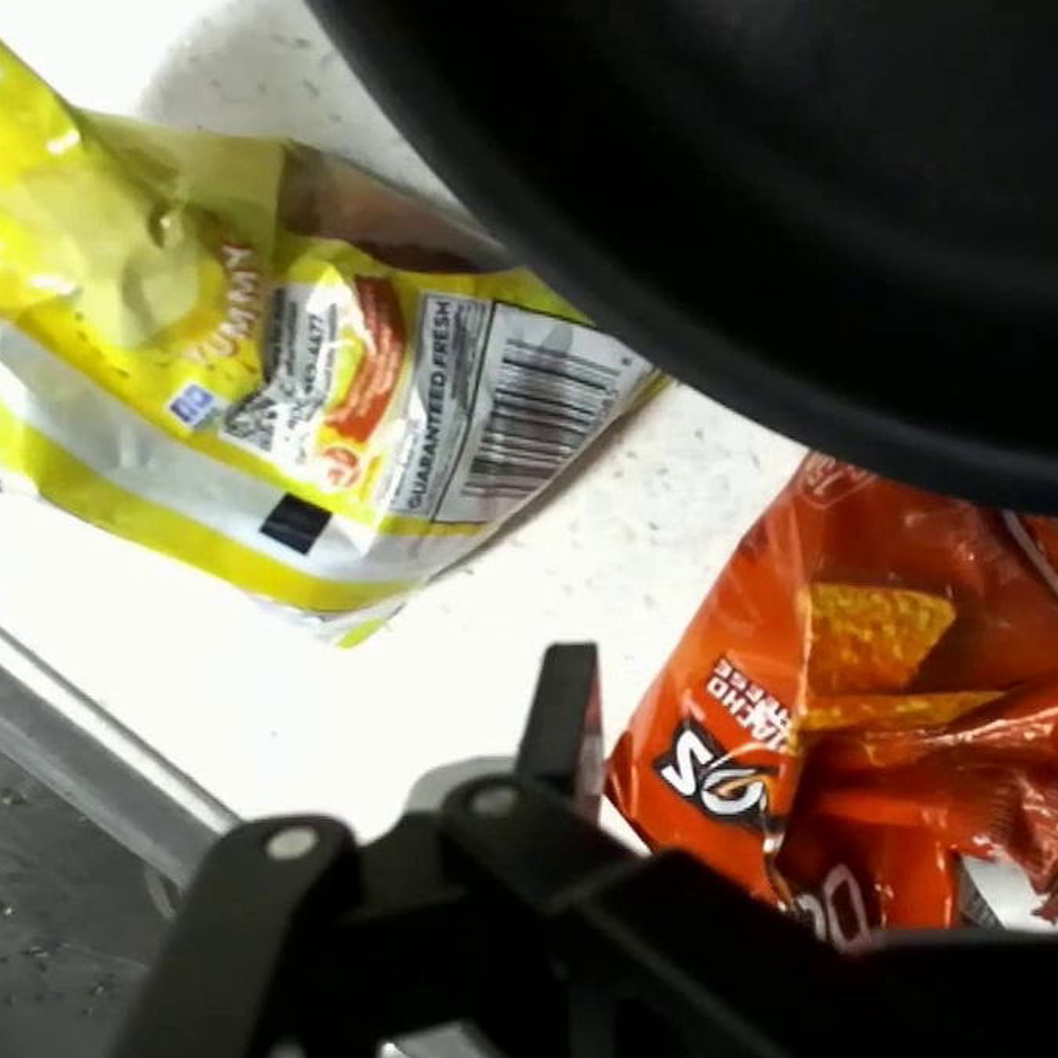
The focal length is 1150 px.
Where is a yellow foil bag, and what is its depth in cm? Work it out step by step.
Position in the image: (137, 319)
Endpoints: (106, 527), (267, 140)
Apparent size = √((267 - 106)² + (527 - 140)²) = 419 px
Physical size ≈ 7.2 cm
Distance = focal length · physical size / apparent size = 1150 · 7.2 / 419 = 19.8 cm
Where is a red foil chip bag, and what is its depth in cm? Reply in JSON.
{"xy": [876, 735], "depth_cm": 21.0}
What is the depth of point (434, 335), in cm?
19.9
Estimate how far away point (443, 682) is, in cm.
29.8
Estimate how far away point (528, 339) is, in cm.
20.8
